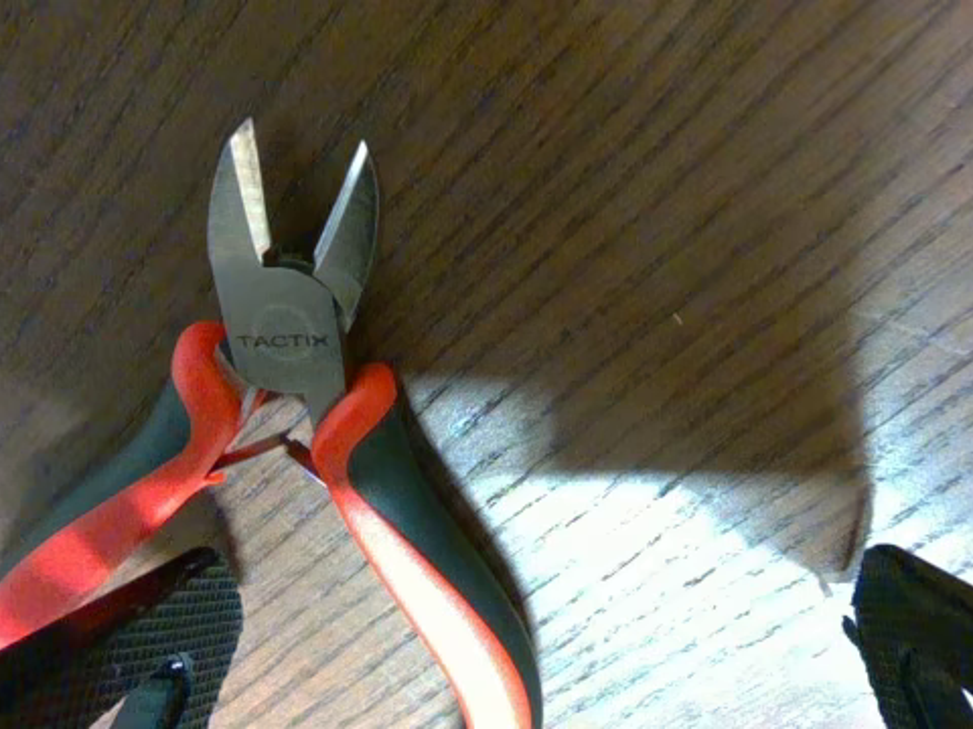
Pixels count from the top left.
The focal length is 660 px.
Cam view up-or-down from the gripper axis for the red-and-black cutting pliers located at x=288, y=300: Up.
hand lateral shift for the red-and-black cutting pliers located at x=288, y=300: Left by 3 cm.
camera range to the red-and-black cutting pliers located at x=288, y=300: 7 cm.
